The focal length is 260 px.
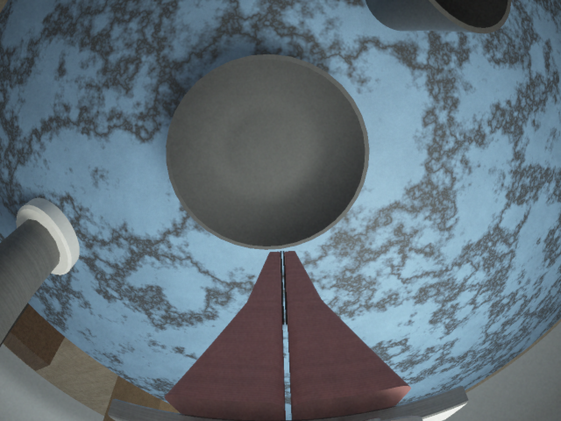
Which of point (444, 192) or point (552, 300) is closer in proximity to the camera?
point (444, 192)

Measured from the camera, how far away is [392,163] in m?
0.20

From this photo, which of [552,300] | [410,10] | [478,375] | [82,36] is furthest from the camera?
[478,375]

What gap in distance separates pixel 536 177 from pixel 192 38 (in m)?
0.38

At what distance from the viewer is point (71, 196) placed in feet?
0.64

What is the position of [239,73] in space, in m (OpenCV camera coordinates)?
(-0.025, -0.083, 0.141)

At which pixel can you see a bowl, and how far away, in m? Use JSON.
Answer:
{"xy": [267, 152], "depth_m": 0.184}

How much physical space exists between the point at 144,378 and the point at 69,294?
8.48 inches

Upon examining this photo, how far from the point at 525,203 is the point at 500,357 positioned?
1.771 feet

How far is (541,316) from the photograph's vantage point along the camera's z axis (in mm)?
376

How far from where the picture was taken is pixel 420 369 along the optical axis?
0.38 meters

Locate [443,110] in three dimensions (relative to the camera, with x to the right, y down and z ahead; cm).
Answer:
(13.4, -8.2, 17.5)

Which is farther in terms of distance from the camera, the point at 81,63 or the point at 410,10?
the point at 81,63

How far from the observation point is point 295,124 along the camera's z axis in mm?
176

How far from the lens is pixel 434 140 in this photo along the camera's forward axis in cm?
18.7

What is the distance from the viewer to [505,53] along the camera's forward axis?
5.74 inches

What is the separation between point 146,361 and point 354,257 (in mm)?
349

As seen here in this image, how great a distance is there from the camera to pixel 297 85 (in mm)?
153
